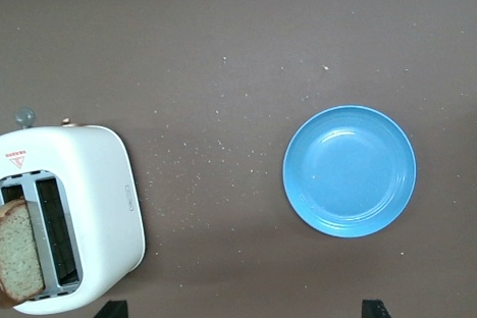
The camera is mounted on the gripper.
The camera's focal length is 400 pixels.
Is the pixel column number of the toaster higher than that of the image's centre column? no
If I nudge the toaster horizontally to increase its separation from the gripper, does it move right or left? left
